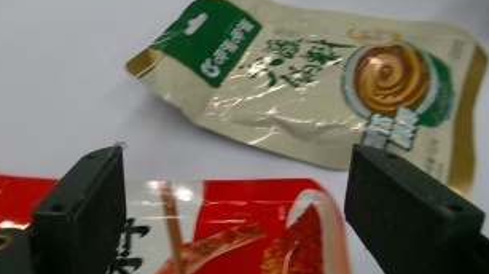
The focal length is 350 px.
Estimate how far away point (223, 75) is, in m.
0.210
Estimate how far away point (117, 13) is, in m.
0.274
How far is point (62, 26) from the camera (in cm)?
27.5
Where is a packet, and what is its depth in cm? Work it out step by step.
Pixel: (308, 82)
Opposite edges: (150, 45), (471, 114)
Size in pixels = sqrt((471 - 150)^2 + (114 - 45)^2) = 328 px
Real size: about 17.7 cm
Depth = focal length * real size / size in pixels = 350 * 17.7 / 328 = 18.9 cm
